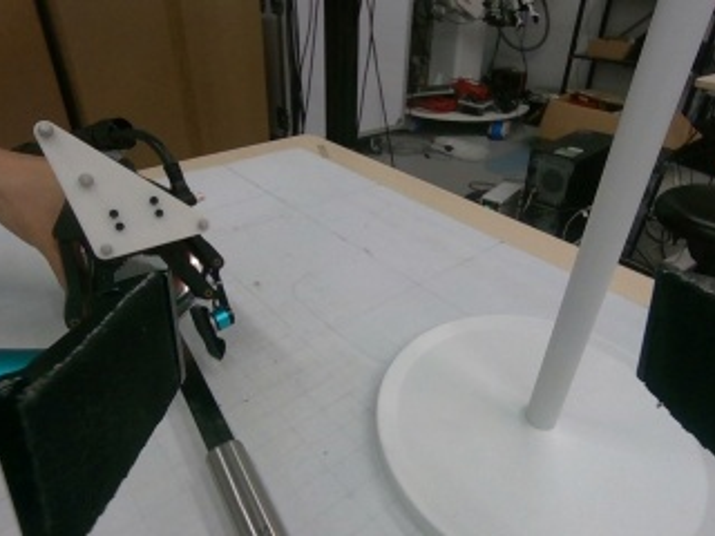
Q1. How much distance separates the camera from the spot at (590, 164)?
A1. approx. 67.9 in

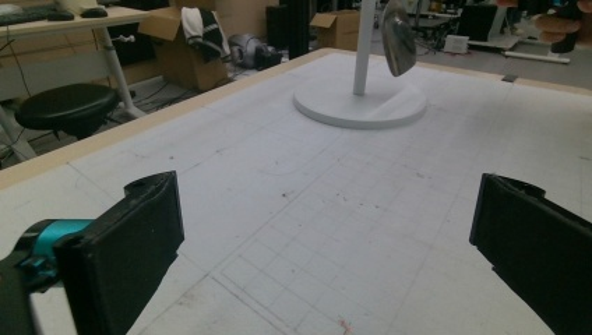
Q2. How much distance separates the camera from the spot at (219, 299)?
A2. approx. 8.4 in

